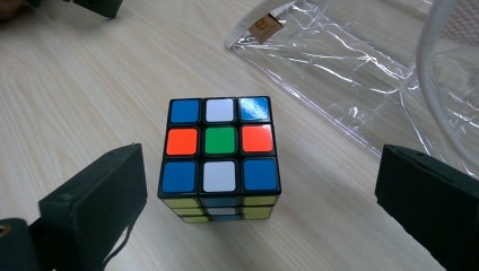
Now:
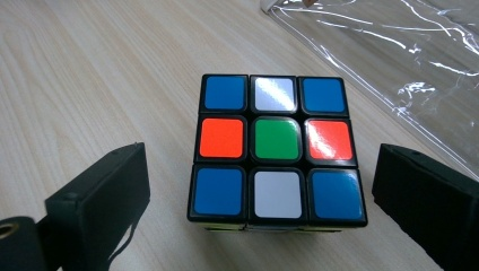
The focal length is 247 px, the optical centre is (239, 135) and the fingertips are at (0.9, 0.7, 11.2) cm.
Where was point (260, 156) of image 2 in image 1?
[208, 152]
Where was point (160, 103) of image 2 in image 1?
[144, 125]
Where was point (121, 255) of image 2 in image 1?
[116, 257]
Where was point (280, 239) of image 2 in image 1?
[241, 226]
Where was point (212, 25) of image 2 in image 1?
[186, 61]
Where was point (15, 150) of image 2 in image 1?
[25, 169]
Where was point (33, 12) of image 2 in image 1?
[39, 59]
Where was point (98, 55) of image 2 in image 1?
[93, 91]
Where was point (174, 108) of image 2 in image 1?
[155, 129]
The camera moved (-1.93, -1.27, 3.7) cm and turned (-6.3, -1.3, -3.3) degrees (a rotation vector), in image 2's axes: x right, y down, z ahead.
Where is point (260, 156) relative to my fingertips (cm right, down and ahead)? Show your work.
Same point in image 1: (208, 152)
Lens distortion: small
With the camera's turn undone = (208, 152) rotated by (6.3, 1.3, 3.3) degrees = (214, 123)
Disparity in x = 214 - 260 = -46 px
Pixels from centre = 214 - 239 = -25 px
Depth = (focal length * move right - pixels from centre * move ahead) / disparity = (247 * (-1.93) - (-25) * 3.7) / (-46) = (-476.71 - (-92.5)) / (-46) = -384.21 / (-46) = 8.4 cm
Right of the camera = (x - centre x) * depth / focal length = (260 - 239) * 8.4 / 247 = 0.7 cm
Down from the camera = (y - centre y) * depth / focal length = (156 - 135) * 8.4 / 247 = 0.7 cm
Offset = (right, down, depth) - fingertips = (0.7, 0.7, 8.4) - (0.9, 0.7, 11.2) = (-0.2, 0.0, -2.8) cm
Between the fingers? maybe
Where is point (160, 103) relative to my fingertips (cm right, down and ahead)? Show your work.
Same point in image 1: (144, 125)
Lens distortion: small, but the shift is too small to rely on once the turn is undone
Depth ≈ 15.7 cm
Right of the camera = (x - centre x) * depth / focal length = (160 - 239) * 15.7 / 247 = -5.0 cm
Down from the camera = (y - centre y) * depth / focal length = (103 - 135) * 15.7 / 247 = -2.0 cm
Offset = (right, down, depth) - fingertips = (-5.0, -2.0, 15.7) - (0.9, 0.7, 11.2) = (-5.9, -2.7, 4.5) cm
Between the fingers? no
